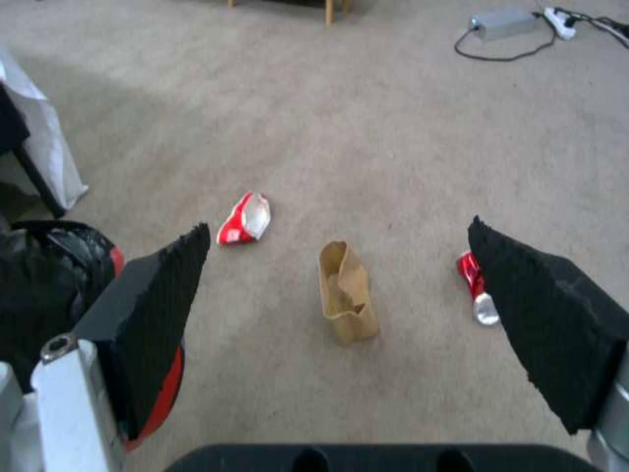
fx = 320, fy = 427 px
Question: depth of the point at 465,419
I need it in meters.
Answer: I'd estimate 0.545 meters.

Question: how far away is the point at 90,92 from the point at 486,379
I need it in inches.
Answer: Roughly 67.0 inches in a straight line.

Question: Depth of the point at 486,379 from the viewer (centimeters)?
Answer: That's 58.1 centimeters.

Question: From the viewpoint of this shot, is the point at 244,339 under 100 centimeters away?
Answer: yes

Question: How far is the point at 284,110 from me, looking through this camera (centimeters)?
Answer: About 119.9 centimeters from the camera.

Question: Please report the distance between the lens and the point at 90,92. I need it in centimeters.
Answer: Estimated at 141.9 centimeters.

